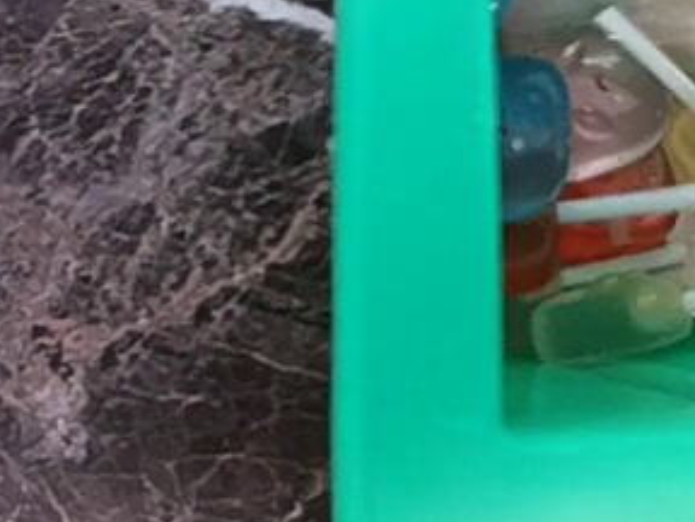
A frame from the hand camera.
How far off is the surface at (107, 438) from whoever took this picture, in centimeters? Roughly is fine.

15 cm.

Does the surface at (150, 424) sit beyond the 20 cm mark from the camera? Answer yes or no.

No.

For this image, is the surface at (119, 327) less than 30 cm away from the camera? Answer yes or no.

Yes.

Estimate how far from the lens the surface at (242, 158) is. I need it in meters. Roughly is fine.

0.15 m.

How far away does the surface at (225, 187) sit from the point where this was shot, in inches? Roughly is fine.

6 in.

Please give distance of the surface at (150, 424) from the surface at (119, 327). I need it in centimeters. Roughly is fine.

2 cm.

